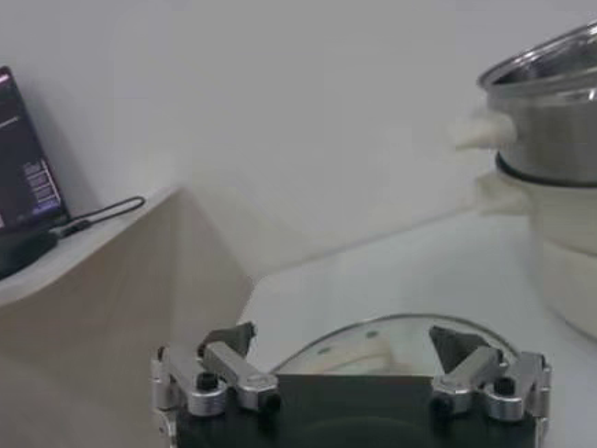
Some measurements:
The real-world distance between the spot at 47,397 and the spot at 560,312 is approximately 963 millimeters.
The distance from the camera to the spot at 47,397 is 939 millimeters.
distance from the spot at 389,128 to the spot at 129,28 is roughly 408 millimeters
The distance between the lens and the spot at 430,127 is 655 millimeters.
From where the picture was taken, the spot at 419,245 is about 643 millimeters away.
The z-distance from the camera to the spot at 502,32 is 597 millimeters.
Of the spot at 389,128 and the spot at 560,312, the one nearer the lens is the spot at 560,312.
